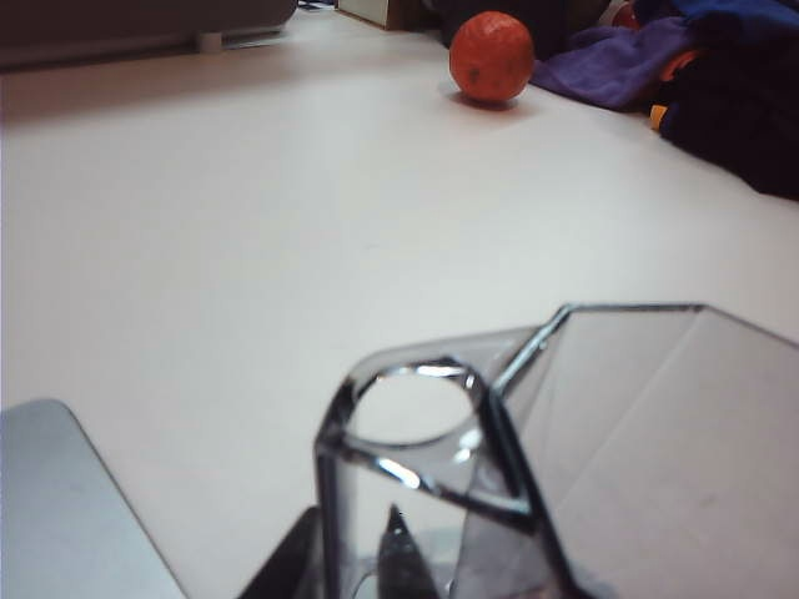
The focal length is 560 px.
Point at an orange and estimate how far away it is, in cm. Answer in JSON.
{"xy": [493, 56], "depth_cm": 49.7}
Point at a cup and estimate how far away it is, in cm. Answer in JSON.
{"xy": [626, 451], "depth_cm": 22.2}
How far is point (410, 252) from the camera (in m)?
0.313
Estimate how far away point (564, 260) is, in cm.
32.9
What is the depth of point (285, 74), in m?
0.533
